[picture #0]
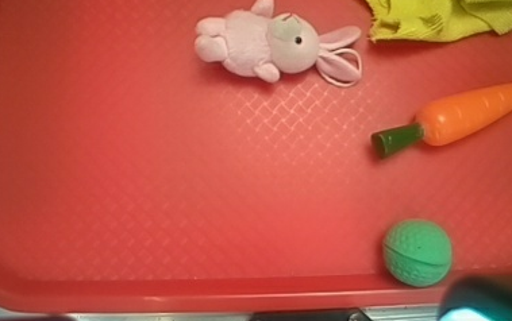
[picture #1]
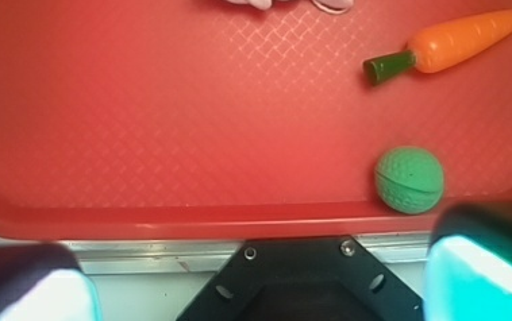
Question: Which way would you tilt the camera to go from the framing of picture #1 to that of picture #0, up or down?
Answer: Up.

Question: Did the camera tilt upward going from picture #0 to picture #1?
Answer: No.

